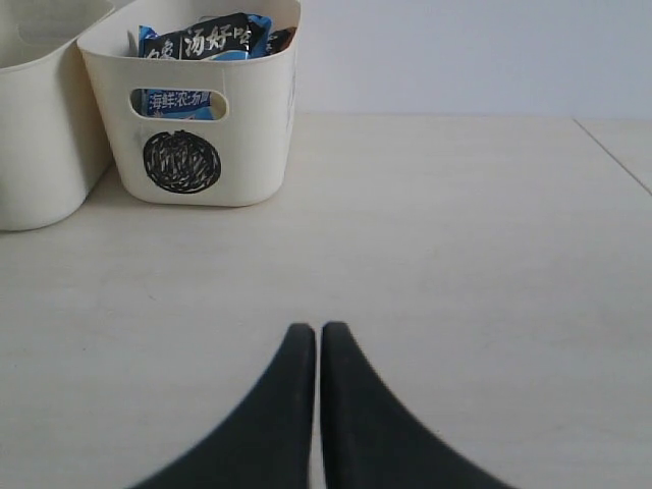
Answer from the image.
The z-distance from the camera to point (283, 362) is 95 millimeters.
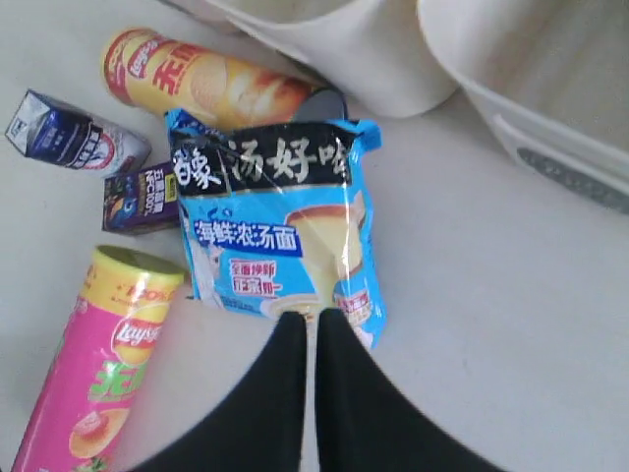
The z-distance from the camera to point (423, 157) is 329 millimeters.
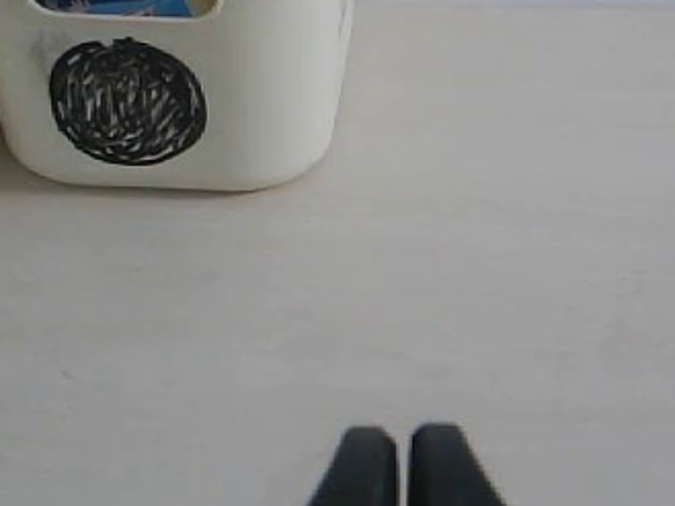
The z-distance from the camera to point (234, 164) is 473 millimeters.
